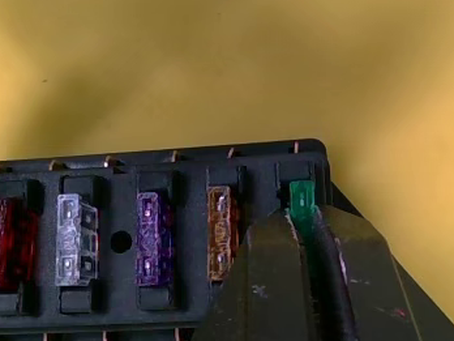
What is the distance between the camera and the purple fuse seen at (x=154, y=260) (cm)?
11.3 cm
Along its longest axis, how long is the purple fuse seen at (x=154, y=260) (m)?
0.020 m
